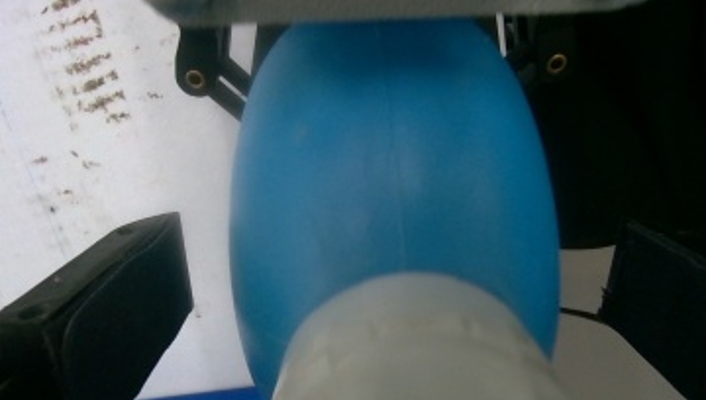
**Roughly how much farther back than the blue bulb at (393, 183) is pixel (159, 136)?**
roughly 19.2 centimetres

**Roughly how much farther back than pixel (75, 279) is pixel (589, 344)?**
roughly 92.6 centimetres

**Roughly how much farther back than pixel (397, 8) is pixel (575, 346)?**
roughly 92.8 centimetres

**How much distance separates the camera from pixel (336, 10)?**
roughly 6.6 centimetres

**How far into the scene is pixel (650, 230), counting from the camera?**
roughly 8.0 centimetres

**Estimate, in the real 3D scene, the distance from the blue bulb at (393, 183) to pixel (75, 279).**
roughly 5.1 centimetres

